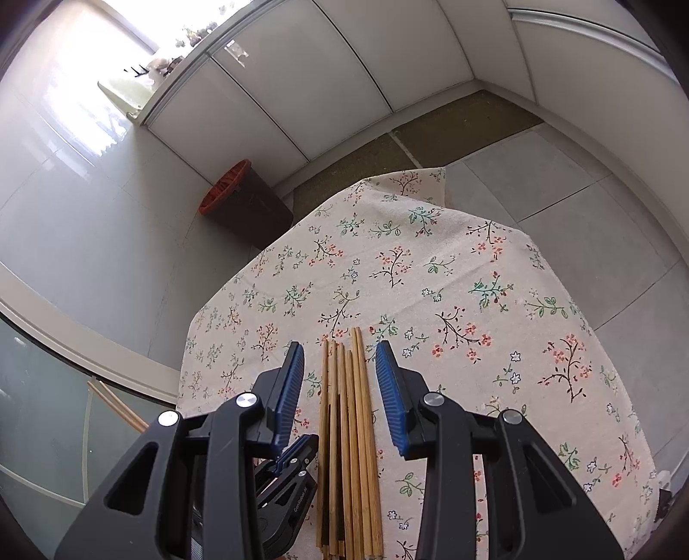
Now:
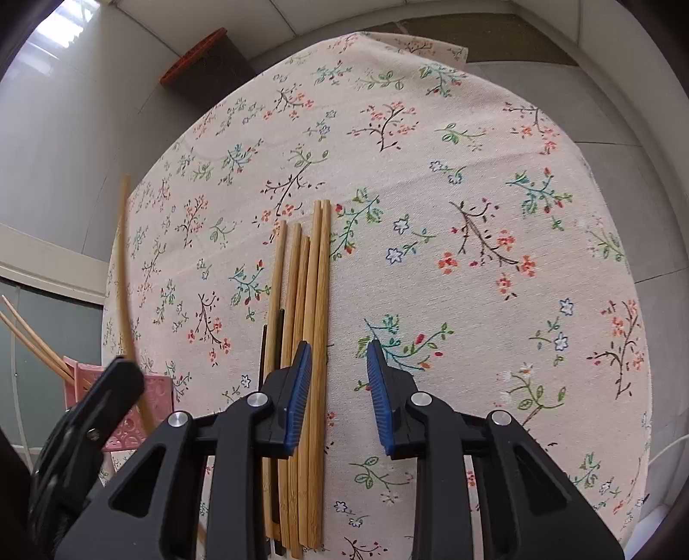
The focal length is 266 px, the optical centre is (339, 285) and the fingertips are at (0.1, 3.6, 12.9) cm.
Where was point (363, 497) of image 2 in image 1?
[407, 504]
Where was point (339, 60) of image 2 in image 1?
[354, 213]
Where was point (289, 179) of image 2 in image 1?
[336, 312]
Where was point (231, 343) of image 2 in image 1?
[310, 421]
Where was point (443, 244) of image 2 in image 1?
[434, 340]
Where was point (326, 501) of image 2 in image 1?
[382, 513]
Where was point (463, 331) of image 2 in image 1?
[451, 387]
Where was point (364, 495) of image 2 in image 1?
[407, 502]
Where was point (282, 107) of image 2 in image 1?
[321, 256]
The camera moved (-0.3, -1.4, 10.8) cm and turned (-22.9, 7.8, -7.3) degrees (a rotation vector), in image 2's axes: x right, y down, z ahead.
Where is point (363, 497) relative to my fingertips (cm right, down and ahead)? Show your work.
Match in image 1: (407, 504)
Lens distortion: too large to triangulate
Depth by eye ≈ 11.8 cm
Right of the camera ≈ 1.4 cm
Down from the camera ≈ 12.3 cm
Offset = (right, down, depth) - fingertips = (1.4, 12.3, 11.8) - (0.1, 3.6, 12.9) = (1.3, 8.7, -1.1) cm
Between the fingers? no
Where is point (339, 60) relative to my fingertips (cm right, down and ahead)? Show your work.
Match in image 1: (354, 213)
Lens distortion: too large to triangulate
Depth by eye ≈ 19.5 cm
Right of the camera ≈ 0.0 cm
Down from the camera ≈ -22.4 cm
Offset = (right, down, depth) - fingertips = (0.0, -22.4, 19.5) - (0.1, 3.6, 12.9) = (-0.1, -26.0, 6.6) cm
Between the fingers? no
